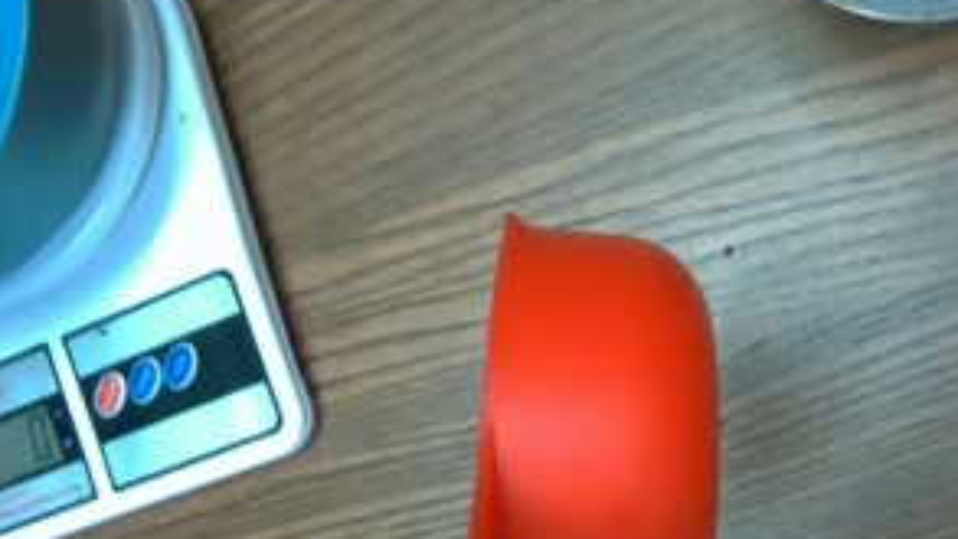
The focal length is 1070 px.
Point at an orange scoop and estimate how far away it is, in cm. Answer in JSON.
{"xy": [596, 458], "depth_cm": 12.4}
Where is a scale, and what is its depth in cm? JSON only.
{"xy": [96, 390], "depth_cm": 35.6}
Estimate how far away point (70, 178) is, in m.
0.32
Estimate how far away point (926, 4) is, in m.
0.24
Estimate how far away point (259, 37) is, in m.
0.37
